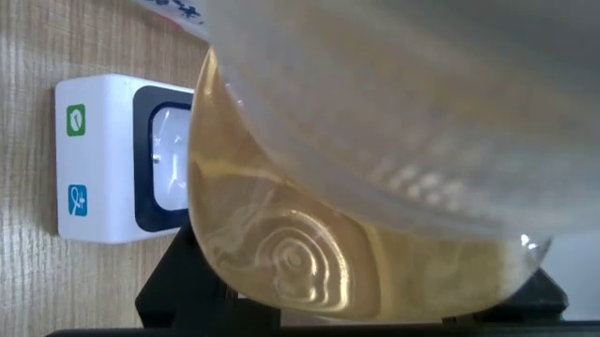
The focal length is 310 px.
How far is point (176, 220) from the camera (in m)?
0.190
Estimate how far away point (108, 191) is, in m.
0.163
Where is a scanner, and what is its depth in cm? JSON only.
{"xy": [93, 160], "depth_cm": 16.6}
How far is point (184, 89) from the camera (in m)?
0.195
